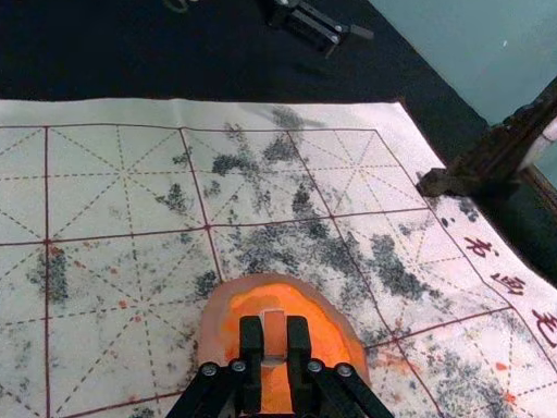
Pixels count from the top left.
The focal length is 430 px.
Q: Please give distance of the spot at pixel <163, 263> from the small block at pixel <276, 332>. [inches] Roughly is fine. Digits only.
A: 5
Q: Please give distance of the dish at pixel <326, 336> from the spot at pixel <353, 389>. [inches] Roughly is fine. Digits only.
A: 5
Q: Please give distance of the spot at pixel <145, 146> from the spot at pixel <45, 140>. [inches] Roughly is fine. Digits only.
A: 3
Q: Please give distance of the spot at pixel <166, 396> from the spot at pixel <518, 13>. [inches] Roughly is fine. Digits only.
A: 20
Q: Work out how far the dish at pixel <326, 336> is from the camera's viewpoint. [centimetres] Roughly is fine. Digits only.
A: 24
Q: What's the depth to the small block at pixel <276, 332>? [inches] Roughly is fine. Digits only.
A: 6
